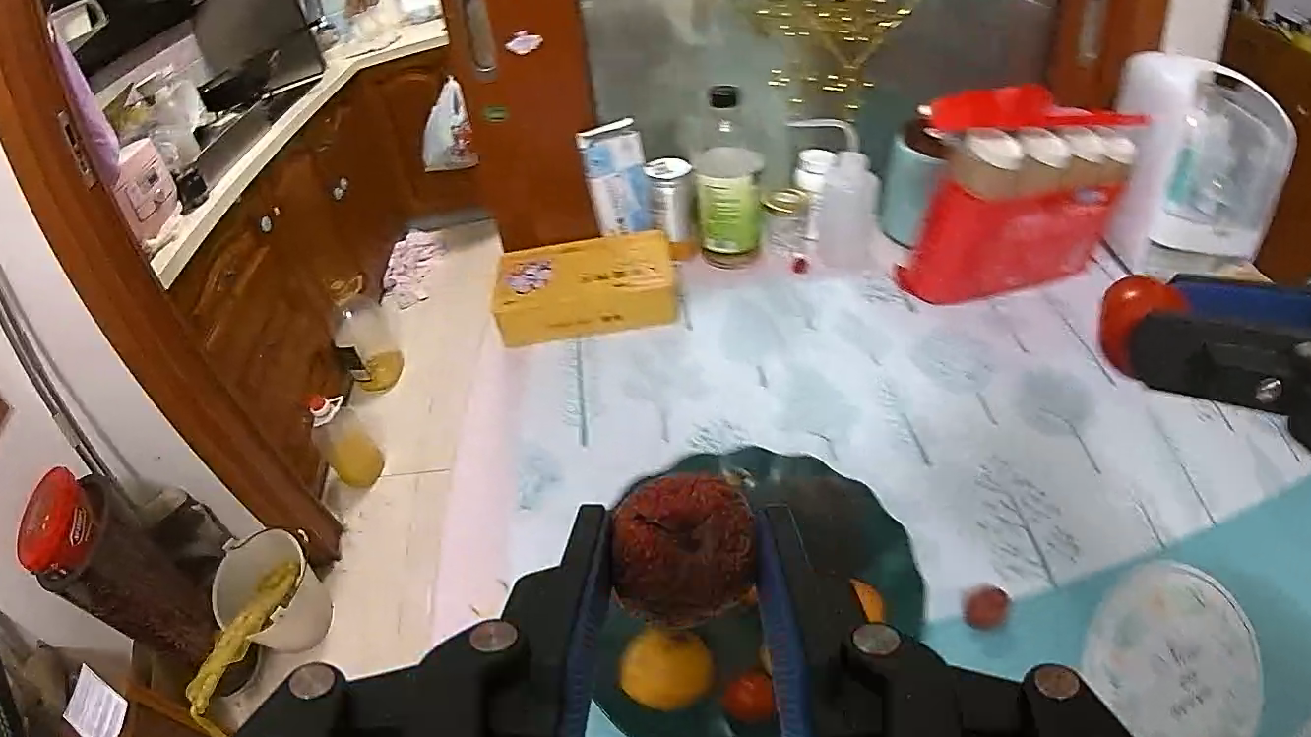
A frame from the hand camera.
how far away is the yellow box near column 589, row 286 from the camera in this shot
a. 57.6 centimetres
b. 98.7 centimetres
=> a. 57.6 centimetres
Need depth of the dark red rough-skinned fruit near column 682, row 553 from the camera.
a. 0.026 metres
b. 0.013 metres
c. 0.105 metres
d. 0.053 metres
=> c. 0.105 metres
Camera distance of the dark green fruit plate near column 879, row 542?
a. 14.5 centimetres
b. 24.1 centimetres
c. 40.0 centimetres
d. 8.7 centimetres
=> c. 40.0 centimetres
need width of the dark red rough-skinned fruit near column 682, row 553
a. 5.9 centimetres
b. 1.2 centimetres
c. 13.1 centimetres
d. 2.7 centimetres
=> d. 2.7 centimetres
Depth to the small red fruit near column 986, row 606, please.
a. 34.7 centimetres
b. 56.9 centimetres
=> a. 34.7 centimetres
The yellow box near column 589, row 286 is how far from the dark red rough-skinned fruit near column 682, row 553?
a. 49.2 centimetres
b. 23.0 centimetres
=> a. 49.2 centimetres
